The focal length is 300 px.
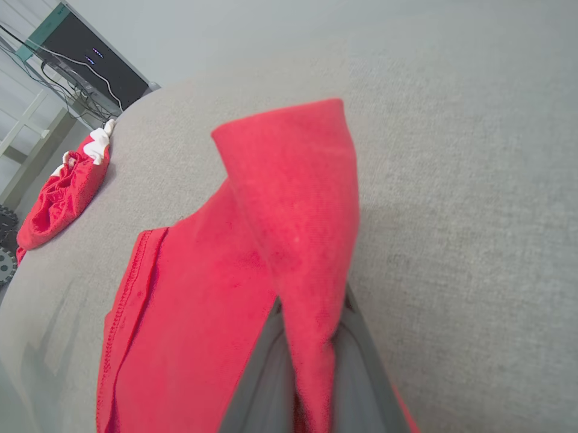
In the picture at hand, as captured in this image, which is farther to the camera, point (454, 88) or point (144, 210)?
point (144, 210)

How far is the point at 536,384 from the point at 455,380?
2.7 cm

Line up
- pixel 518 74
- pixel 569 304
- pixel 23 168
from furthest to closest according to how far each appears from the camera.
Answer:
1. pixel 23 168
2. pixel 518 74
3. pixel 569 304

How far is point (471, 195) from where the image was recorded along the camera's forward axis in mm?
139

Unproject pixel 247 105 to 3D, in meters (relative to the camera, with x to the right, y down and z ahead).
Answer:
(-0.042, -0.111, 0.310)

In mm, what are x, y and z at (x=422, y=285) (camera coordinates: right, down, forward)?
(61, 31, 129)

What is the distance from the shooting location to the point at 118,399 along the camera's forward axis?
181 millimetres

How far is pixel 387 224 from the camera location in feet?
0.503

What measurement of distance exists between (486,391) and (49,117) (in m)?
2.608

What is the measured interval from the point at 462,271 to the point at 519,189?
4.8 cm

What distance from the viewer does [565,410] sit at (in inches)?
3.36

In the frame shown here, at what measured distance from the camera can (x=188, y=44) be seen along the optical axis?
2.561 feet

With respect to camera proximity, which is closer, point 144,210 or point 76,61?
point 144,210

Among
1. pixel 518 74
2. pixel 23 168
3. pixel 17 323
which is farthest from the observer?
pixel 23 168

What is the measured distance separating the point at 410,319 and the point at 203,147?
0.255 metres

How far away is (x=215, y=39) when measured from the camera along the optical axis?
730 millimetres

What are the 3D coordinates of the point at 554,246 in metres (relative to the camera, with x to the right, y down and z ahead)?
(0.108, 0.012, 0.110)

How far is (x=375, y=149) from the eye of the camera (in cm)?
18.6

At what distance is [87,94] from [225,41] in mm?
1146

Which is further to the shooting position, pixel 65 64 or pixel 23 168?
pixel 23 168

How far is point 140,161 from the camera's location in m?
0.371

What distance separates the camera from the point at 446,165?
0.506 feet

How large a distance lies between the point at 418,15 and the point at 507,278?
246 millimetres
